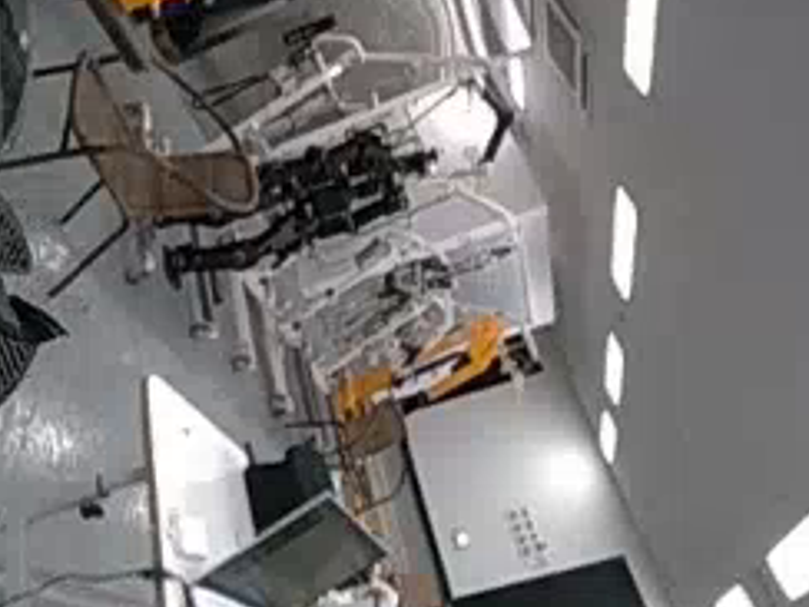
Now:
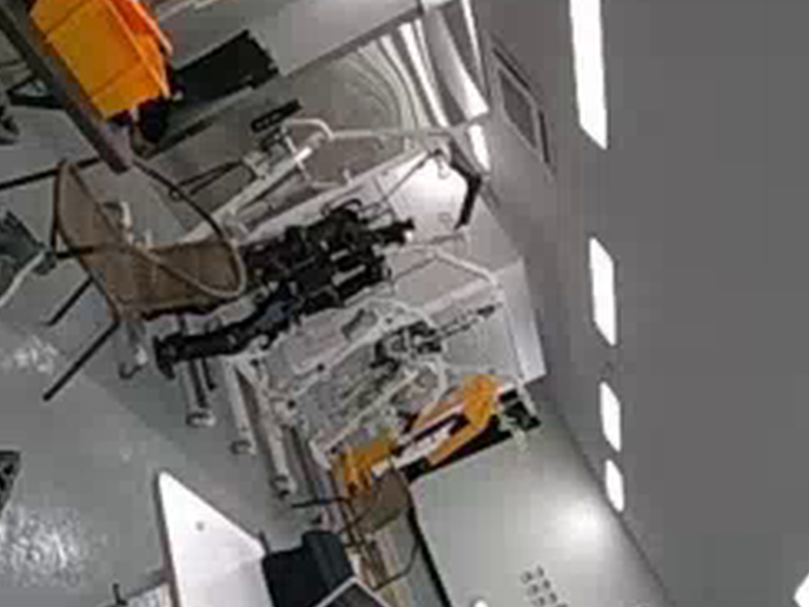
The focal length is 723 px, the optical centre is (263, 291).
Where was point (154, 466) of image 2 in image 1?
[150, 371]
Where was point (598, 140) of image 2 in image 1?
[640, 88]
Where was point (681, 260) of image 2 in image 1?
[707, 218]
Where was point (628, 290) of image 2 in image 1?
[649, 244]
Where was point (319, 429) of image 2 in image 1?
[322, 353]
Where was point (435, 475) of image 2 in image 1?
[432, 410]
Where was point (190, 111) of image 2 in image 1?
[222, 17]
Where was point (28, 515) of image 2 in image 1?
[24, 406]
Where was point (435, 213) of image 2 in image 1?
[461, 147]
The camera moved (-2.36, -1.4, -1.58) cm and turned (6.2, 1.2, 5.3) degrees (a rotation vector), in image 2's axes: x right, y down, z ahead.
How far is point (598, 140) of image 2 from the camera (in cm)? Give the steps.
Match in image 1: (640, 88)
Lens distortion: small
With the camera's turn undone = (640, 88) rotated by (-6.2, -1.2, -5.3) degrees = (595, 140)
Parallax in x = 595 − 598 = -3 px, too small to triangulate
Estimated depth ≈ 435.8 cm
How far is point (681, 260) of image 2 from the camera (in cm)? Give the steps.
Match in image 1: (707, 218)
Lens distortion: small
With the camera's turn undone = (707, 218) rotated by (-6.2, -1.2, -5.3) degrees = (678, 258)
Parallax in x = 678 − 681 = -3 px, too small to triangulate
Estimated depth ≈ 407.8 cm
